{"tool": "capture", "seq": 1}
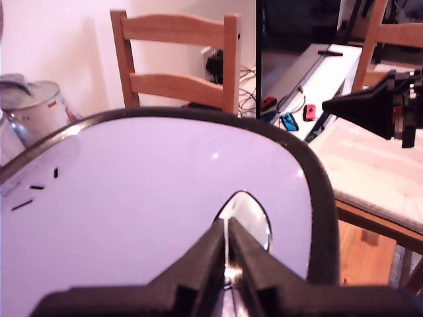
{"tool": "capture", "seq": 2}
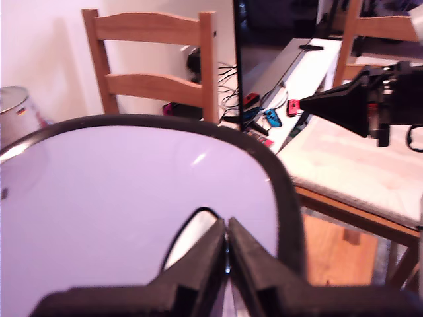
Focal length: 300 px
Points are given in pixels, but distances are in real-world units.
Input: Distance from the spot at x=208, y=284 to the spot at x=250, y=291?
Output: 1.2 cm
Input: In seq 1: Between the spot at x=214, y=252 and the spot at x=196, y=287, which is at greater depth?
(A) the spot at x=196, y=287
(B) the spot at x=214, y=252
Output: B
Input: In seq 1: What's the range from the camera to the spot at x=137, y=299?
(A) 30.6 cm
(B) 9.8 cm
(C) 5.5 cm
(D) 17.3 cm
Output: C
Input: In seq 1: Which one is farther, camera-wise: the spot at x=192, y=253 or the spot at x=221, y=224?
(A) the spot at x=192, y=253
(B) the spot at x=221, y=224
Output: B
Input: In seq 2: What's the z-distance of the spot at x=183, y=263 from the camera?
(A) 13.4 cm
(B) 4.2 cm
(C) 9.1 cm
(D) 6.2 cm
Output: C
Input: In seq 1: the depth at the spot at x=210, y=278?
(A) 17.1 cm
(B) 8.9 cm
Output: B
